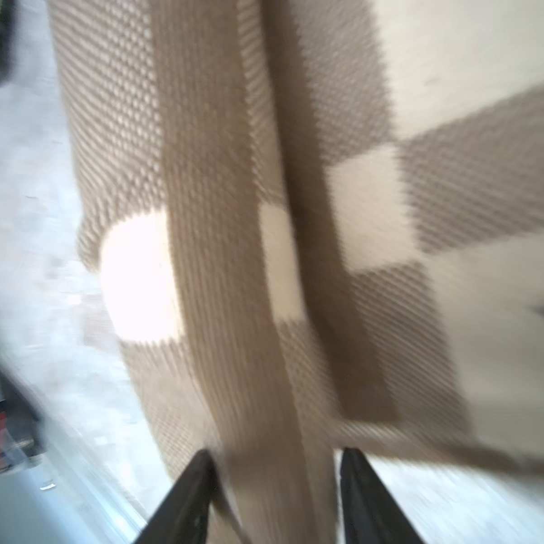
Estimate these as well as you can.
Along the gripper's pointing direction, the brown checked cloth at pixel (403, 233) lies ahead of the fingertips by 3.1 centimeters.
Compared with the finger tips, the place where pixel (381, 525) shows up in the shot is lower.
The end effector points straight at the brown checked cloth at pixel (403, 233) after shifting 3.9 centimeters to the right and 5.8 centimeters up.
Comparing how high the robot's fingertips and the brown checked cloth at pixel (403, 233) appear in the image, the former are lower.
